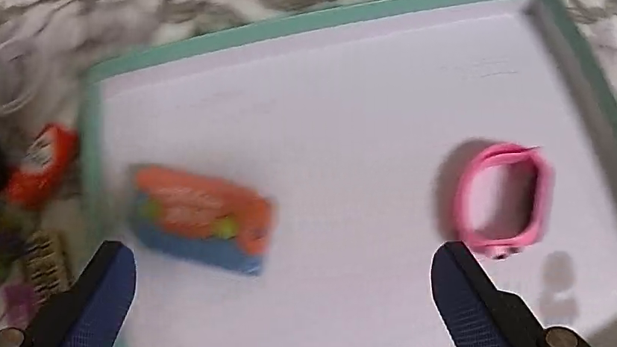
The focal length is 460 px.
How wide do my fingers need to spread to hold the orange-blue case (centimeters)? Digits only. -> 4.1
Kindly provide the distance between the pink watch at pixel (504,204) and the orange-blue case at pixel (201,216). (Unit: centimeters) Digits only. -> 15.8
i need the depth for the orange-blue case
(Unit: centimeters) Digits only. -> 20.7
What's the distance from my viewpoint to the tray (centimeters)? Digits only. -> 22.2
